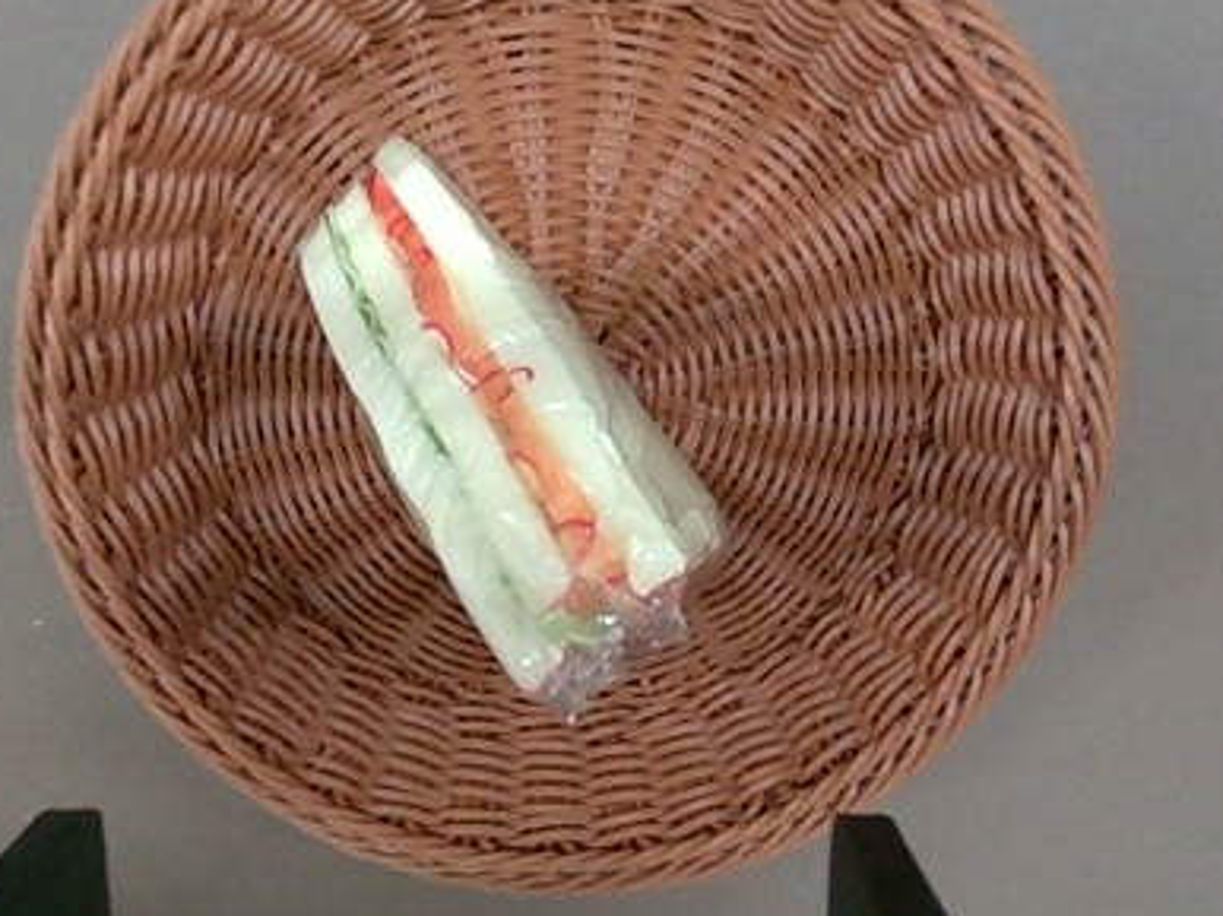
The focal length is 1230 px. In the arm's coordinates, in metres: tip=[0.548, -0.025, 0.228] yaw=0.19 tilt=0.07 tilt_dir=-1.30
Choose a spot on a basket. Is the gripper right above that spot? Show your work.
Basket: pixel (768, 144)
Spot straight below the gripper: (507, 567)
Gap right in the picture ≈ 0.073 m
Gap up in the picture ≈ 0.088 m
Picture right, in the arm's axes = (cos(yaw), sin(yaw)) = (cos(0.19), sin(0.19)) = (0.982, 0.189)
Picture up, in the arm's axes = (-sin(yaw), cos(yaw)) = (-0.189, 0.982)
Move = gap right × picture right + gap up × picture up = 0.073 × (0.982, 0.189) + 0.088 × (-0.189, 0.982) = (0.055, 0.100) m
Goal = tip + move = (0.548, -0.025) + (0.055, 0.100) = (0.603, 0.075) m
Length of the move = √(0.055² + 0.100²) = 0.114 m
Lined up (within 0.02 m)? 0.114 ≥ 0.02, so no
